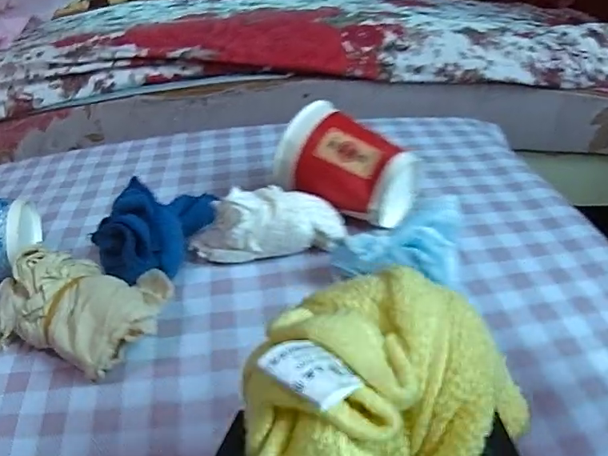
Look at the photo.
Question: Measuring x from the photo's centre, increasing to the left, is the light blue cloth located at (412, 250)'s horizontal error negative or positive?
Answer: negative

Question: If a printed copy of the photo were rotated by 180 degrees once, where would the dark blue cloth located at (148, 238) be, right or left?
Answer: right

